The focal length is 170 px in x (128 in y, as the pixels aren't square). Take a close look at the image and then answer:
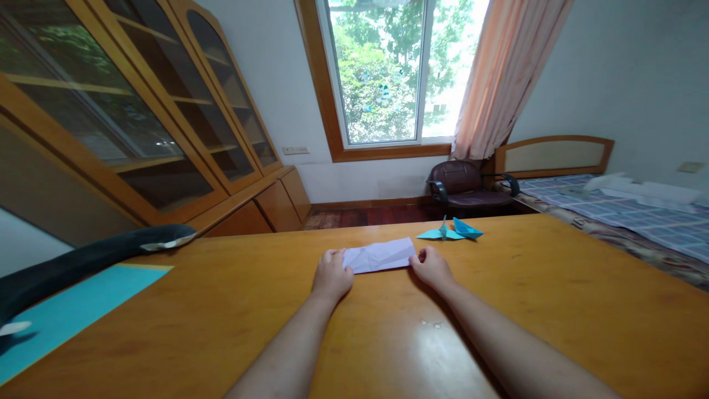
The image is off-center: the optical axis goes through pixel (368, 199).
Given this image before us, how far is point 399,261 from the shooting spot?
444 millimetres

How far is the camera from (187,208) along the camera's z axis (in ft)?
2.646

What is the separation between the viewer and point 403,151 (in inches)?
66.26

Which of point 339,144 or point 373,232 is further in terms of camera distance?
point 339,144

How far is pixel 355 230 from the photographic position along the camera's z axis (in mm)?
625

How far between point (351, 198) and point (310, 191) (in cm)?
47.2

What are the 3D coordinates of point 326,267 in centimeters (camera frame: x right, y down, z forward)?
(-9.5, 20.3, 38.9)

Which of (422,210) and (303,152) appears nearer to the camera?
(303,152)

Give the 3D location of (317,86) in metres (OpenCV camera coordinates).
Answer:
(-0.391, -1.158, 1.333)

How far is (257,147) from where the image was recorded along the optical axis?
4.677 ft

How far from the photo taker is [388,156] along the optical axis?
1710mm

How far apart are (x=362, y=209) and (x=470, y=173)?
1196mm

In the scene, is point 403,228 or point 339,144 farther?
point 339,144

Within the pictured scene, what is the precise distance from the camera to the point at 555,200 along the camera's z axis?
1.244m

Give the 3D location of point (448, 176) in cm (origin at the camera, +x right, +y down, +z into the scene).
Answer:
(75.7, -29.3, 164.8)

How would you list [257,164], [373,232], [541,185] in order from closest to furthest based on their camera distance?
[373,232]
[257,164]
[541,185]

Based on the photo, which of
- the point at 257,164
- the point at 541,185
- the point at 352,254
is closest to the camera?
the point at 352,254

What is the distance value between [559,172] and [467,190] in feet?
3.179

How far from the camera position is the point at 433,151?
66.19 inches

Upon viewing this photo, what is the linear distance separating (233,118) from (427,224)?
56.31 inches

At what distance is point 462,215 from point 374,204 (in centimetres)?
89.4

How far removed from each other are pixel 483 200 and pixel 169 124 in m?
1.875

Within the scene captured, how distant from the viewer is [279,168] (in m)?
1.620
